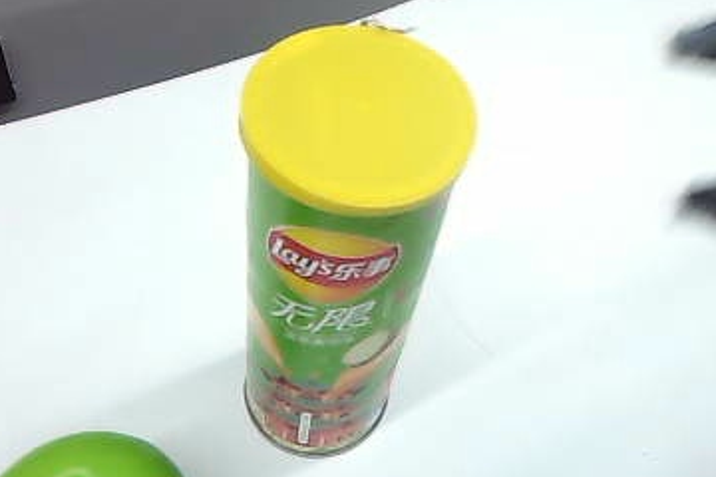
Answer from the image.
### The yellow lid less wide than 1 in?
No

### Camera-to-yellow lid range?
10.6 in

